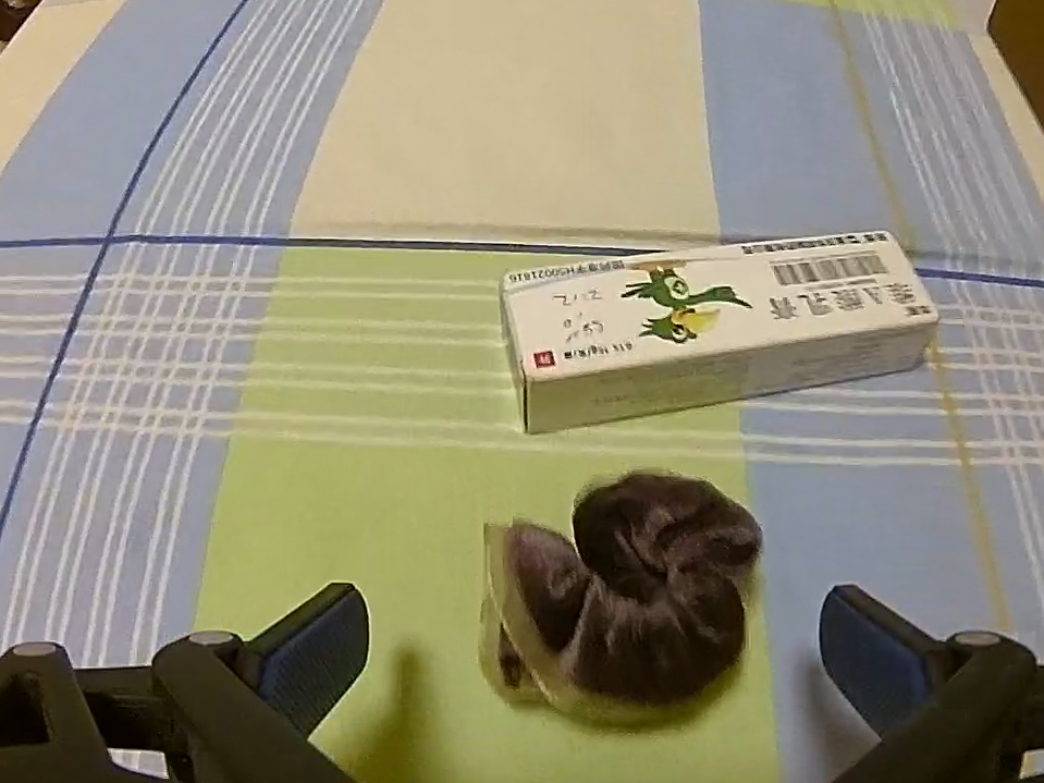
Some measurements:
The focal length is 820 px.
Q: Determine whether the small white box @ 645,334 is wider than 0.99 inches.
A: Yes.
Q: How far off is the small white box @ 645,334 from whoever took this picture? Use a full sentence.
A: From the lens, the small white box @ 645,334 is about 21.6 centimetres away.
